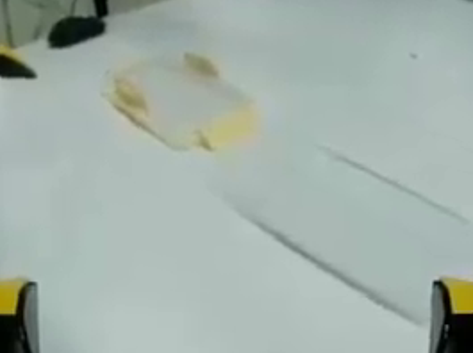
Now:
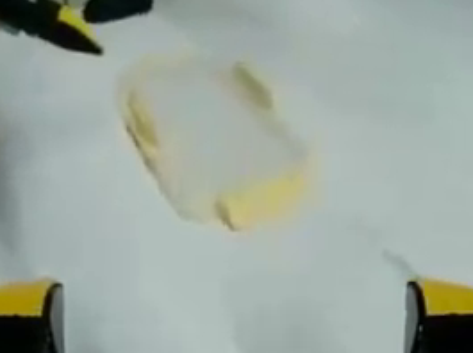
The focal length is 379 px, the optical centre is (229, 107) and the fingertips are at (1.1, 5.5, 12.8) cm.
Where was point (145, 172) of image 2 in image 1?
[136, 129]
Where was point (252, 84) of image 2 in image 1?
[200, 63]
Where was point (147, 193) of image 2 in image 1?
[141, 141]
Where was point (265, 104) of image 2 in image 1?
[212, 73]
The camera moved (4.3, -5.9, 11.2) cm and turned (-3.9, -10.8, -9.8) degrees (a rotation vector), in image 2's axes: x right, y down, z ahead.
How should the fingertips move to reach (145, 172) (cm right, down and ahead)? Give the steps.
Match in image 1: (136, 129)
Lens distortion: small
Without the rotation = (136, 129) rotated by (3.9, 10.8, 9.8) degrees = (209, 93)
Parallax in y = 93 - 172 = -79 px
Pixels from centre = 93 - 107 = -14 px
Depth = (focal length · move down - pixels from centre · move ahead) / parallax = (379 · (-5.9) - (-14) · 11.2) / (-79) = (-2236.1 - (-156.8)) / (-79) = -2079.3 / (-79) = 26.3 cm
Right of the camera ≈ -6.0 cm
Down from the camera ≈ 4.6 cm
Offset = (right, down, depth) - fingertips = (-6.0, 4.6, 26.3) - (1.1, 5.5, 12.8) = (-7.1, -0.9, 13.5) cm
Would the fingertips close on that exact spot? no
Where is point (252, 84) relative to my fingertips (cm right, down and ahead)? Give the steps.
Match in image 1: (200, 63)
Lens distortion: small
Without the rotation = (200, 63) rotated by (3.9, 10.8, 9.8) degrees = (282, 38)
Parallax in y = 38 - 84 = -46 px
Pixels from centre = 38 - 107 = -69 px
Depth = (focal length · move down - pixels from centre · move ahead) / parallax = (379 · (-5.9) - (-69) · 11.2) / (-46) = (-2236.1 - (-772.8)) / (-46) = -1463.3 / (-46) = 31.8 cm
Right of the camera = (x - centre x) · depth / focal length = (252 - 229) · 31.8 / 379 = 1.9 cm
Down from the camera = (y - centre y) · depth / focal length = (84 - 107) · 31.8 / 379 = -1.9 cm
Offset = (right, down, depth) - fingertips = (1.9, -1.9, 31.8) - (1.1, 5.5, 12.8) = (0.8, -7.4, 19.0) cm
Would the fingertips close on that exact spot? no
